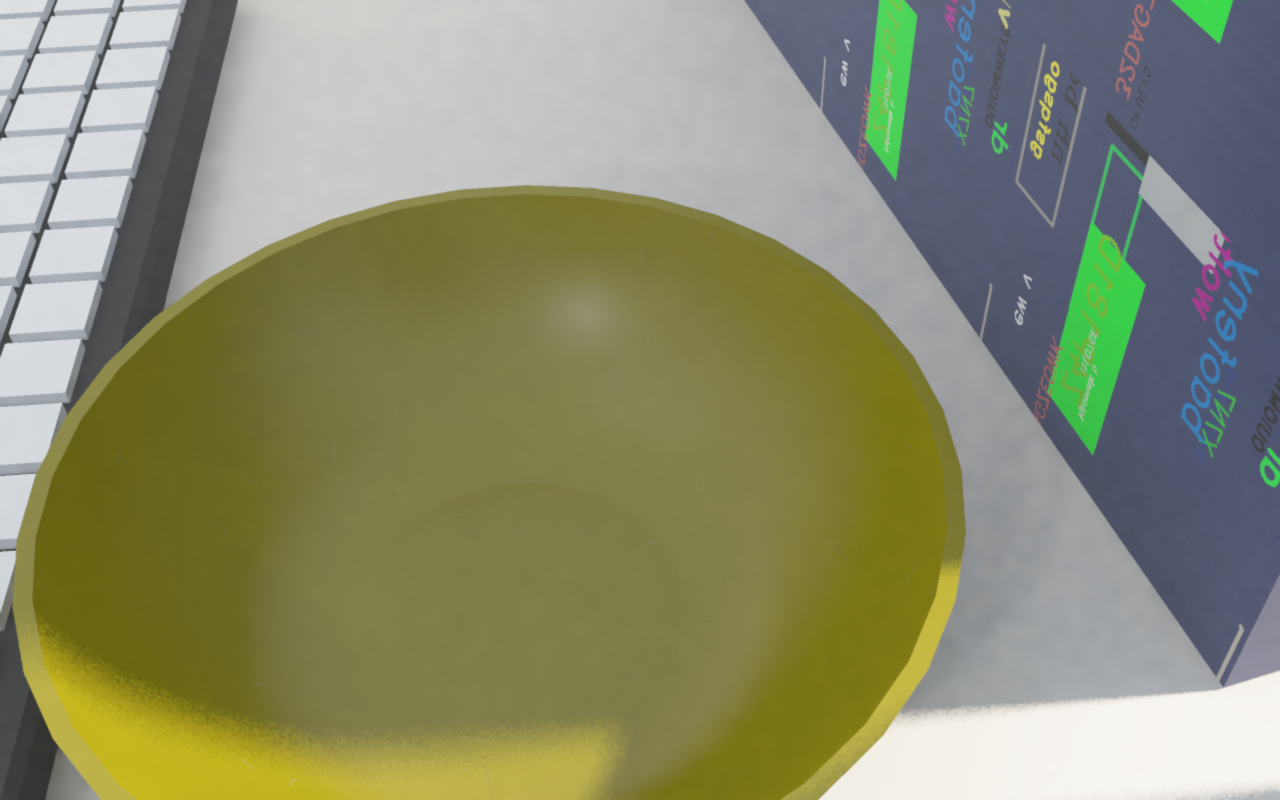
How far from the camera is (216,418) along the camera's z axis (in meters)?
0.274

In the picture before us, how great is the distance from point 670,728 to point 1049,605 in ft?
0.255

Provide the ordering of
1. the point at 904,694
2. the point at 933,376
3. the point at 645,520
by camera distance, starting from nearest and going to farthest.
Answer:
1. the point at 904,694
2. the point at 645,520
3. the point at 933,376

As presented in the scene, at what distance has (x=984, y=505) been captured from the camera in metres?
0.287

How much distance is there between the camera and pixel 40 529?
0.763ft

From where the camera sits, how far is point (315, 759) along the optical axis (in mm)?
243

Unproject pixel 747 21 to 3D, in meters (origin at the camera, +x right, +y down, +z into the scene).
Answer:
(0.031, -0.110, 0.414)

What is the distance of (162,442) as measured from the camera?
264 mm

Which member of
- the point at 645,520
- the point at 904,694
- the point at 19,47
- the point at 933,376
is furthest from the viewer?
the point at 19,47

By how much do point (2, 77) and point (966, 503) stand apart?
0.888ft

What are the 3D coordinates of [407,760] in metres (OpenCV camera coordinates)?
(-0.040, 0.062, 0.245)

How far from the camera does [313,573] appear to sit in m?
0.273

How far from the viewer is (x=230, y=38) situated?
1.362 ft

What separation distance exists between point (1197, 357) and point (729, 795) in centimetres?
10.7

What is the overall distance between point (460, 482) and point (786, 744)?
94 millimetres

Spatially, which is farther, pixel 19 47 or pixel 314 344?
pixel 19 47

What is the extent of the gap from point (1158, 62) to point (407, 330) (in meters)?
0.152

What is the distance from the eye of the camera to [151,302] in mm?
322

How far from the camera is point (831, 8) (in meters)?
0.357

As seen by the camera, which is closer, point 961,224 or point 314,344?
point 314,344

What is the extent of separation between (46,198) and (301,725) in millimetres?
161

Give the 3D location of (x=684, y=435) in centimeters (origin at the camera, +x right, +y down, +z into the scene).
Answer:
(0.9, 0.7, 28.8)

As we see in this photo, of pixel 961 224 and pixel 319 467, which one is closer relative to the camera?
pixel 319 467
